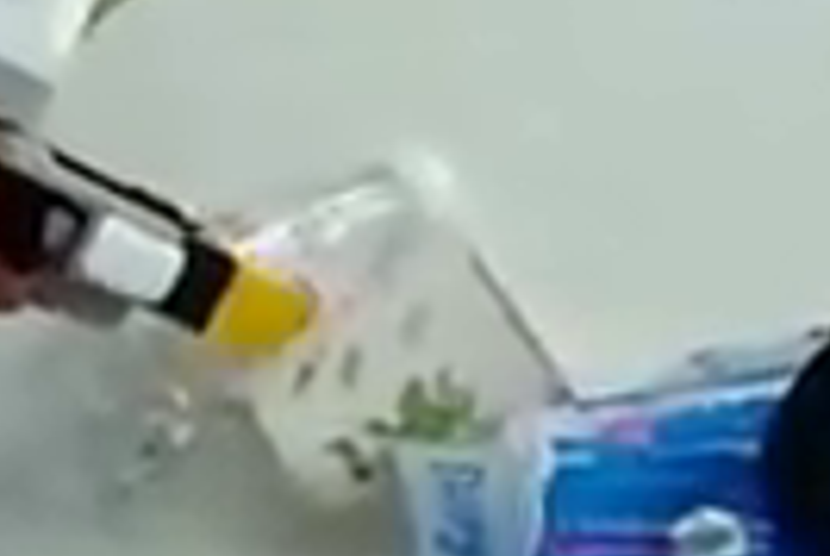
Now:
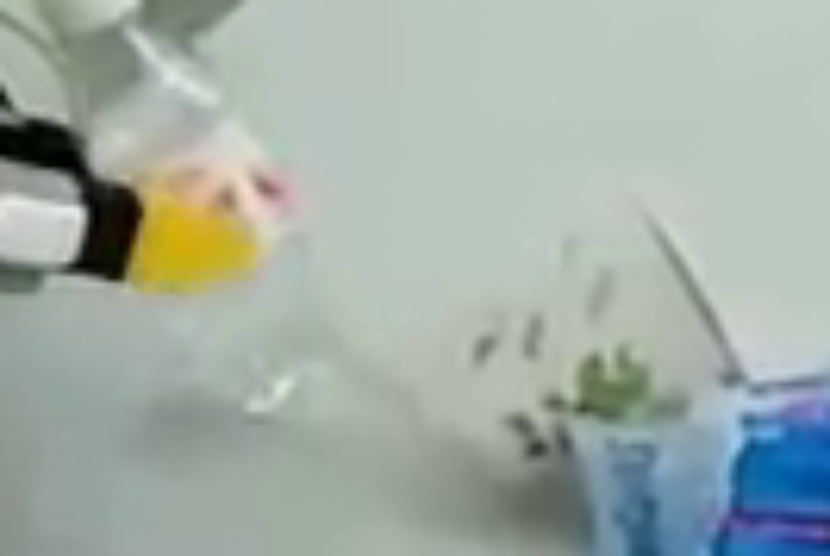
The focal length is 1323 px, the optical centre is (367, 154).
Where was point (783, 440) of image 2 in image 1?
[596, 460]
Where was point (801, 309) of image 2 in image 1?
[628, 321]
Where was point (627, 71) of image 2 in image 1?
[472, 79]
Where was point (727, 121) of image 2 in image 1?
[569, 128]
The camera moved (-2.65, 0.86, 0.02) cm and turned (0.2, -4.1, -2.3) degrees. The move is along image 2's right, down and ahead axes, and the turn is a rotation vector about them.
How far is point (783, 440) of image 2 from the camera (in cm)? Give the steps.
Match in image 1: (596, 460)
Lens distortion: too large to triangulate
Depth: about 31.7 cm
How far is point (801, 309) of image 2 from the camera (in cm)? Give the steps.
Match in image 1: (628, 321)
Lens distortion: too large to triangulate
Depth: about 41.0 cm
